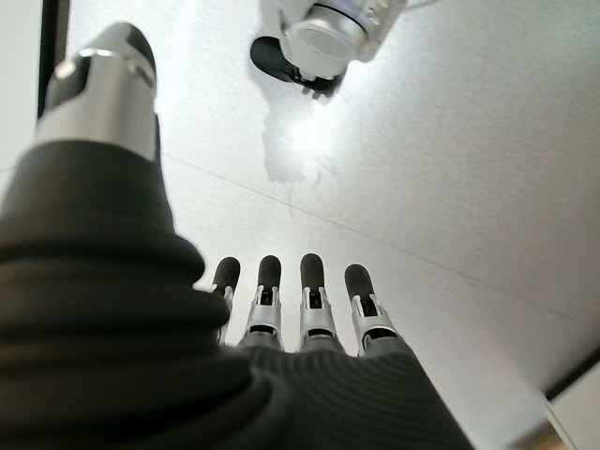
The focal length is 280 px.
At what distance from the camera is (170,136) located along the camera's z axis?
52.9cm

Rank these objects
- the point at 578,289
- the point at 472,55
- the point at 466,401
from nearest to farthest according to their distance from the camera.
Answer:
the point at 472,55 < the point at 578,289 < the point at 466,401

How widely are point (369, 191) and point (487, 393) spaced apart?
60.4 cm

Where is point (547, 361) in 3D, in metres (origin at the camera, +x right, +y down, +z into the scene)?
(0.586, 0.290, 0.590)

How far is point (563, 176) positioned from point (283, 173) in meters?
0.44

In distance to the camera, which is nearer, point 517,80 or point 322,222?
point 517,80

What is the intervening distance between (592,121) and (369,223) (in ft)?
1.12

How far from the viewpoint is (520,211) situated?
45.9cm

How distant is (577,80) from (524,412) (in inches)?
29.72

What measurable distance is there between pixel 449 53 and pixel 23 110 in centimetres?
76.5

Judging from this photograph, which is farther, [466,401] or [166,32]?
[466,401]

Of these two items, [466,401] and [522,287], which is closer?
[522,287]

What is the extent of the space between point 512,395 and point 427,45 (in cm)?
78.9

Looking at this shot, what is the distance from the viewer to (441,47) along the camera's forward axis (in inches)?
14.55

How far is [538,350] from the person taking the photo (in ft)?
1.90

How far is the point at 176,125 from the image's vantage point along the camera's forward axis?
0.52 m

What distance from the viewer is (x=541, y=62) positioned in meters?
0.36

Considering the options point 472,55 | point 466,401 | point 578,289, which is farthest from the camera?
point 466,401

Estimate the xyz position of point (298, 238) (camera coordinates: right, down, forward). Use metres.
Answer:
(0.046, 0.023, 0.583)

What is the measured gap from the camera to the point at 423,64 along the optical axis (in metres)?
0.38

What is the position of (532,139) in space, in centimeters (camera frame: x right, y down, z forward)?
(37.7, -13.1, 40.7)

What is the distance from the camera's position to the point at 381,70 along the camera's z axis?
0.39 meters

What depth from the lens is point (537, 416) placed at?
2.179 feet
